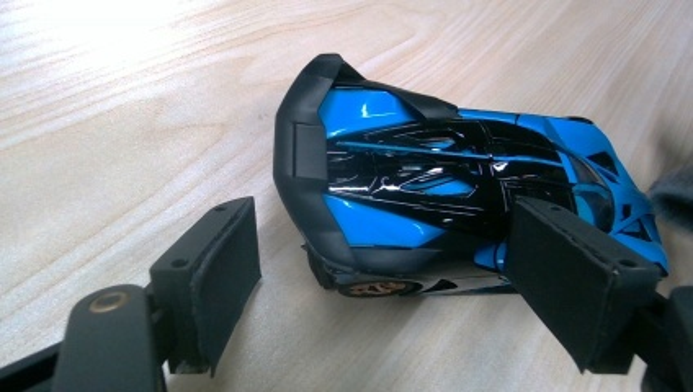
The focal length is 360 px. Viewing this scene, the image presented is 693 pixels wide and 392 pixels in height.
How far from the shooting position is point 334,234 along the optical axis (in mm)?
86

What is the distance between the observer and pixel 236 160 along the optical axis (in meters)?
0.12

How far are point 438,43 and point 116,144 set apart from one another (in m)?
0.16

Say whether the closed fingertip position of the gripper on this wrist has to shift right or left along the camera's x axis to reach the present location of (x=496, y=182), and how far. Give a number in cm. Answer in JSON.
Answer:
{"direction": "right", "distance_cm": 2.8}

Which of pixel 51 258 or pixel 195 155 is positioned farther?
pixel 195 155

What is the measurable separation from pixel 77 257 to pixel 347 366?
80mm

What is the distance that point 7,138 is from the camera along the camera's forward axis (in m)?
0.10

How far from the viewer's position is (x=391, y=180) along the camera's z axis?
98mm

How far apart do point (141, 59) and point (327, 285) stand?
4.24 inches

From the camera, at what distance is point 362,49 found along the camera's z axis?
16.8 cm

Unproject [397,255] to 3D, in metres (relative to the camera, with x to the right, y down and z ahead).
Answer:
(0.013, 0.015, 0.091)

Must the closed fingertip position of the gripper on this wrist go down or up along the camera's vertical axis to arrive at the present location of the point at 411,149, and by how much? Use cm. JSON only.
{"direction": "up", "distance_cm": 2.1}

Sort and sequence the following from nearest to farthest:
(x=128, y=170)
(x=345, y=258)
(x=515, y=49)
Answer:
(x=345, y=258)
(x=128, y=170)
(x=515, y=49)

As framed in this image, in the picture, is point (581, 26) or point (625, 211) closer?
point (625, 211)

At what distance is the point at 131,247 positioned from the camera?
0.10 m

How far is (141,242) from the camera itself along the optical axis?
10.2 cm

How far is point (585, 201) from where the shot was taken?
0.10 m

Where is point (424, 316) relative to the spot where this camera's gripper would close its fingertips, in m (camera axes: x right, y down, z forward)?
(0.016, 0.031, 0.001)

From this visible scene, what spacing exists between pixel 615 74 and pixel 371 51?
16.8 centimetres

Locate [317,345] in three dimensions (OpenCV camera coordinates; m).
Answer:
(-0.008, 0.043, 0.102)

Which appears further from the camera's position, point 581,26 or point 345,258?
point 581,26

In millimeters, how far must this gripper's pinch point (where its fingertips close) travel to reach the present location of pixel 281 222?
31

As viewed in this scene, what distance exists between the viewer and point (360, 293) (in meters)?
0.10

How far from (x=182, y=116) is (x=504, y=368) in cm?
13.8

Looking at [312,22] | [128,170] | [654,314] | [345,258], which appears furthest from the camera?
[312,22]

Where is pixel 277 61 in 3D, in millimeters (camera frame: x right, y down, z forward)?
(-29, -57, 149)
